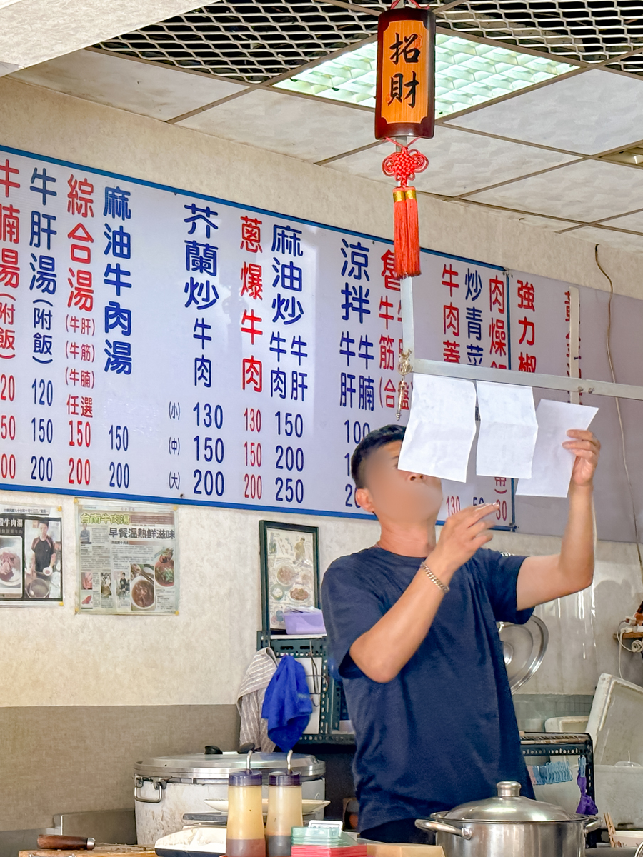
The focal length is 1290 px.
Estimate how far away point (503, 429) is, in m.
3.359
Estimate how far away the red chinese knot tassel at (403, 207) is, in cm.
336.9
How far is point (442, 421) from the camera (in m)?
3.203
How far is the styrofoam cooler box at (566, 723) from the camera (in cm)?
612.9
